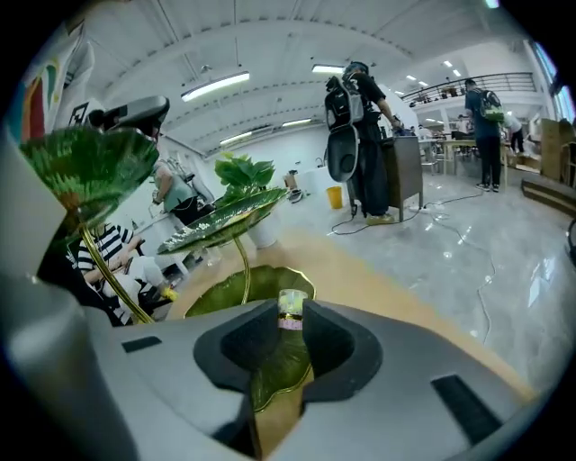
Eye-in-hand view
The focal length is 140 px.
Operator: ok so the lowest leaf seen at (229,290) and the surface at (352,206), which one is further away from the camera in this shot
Robot: the surface at (352,206)
Operator: ok so the surface at (352,191) and the surface at (201,118), which one is further away from the camera in this shot
Robot: the surface at (201,118)
Operator: ok so the surface at (370,261) and the surface at (328,207), which one is further away from the camera in this shot
Robot: the surface at (328,207)
Operator: ok so the surface at (349,133) and the surface at (246,131), which one is further away from the camera in this shot
Robot: the surface at (246,131)
Operator: How far are the lowest leaf seen at (229,290) and the surface at (352,206) from each other?
Robot: 1.72 meters
Operator: Measure the straight-line distance from the surface at (246,131) to the surface at (352,191).
Robot: 4.75 meters
Operator: Give me the direct distance from the surface at (349,133) to the surface at (201,118).
Robot: 3.90 meters
